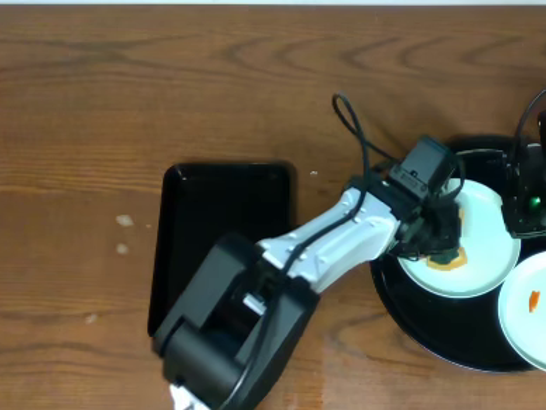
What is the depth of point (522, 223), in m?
0.844
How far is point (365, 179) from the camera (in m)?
0.672
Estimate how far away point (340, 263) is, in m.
0.567
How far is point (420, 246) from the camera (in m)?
0.809
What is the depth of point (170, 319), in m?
0.502
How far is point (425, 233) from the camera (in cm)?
78.3
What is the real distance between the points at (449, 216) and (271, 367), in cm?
39.1
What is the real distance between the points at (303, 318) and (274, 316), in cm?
2.2
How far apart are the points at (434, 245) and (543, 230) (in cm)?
15.2
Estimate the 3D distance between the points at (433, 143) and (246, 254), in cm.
29.3
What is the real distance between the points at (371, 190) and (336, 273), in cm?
12.1
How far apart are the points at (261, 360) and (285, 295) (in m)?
0.052
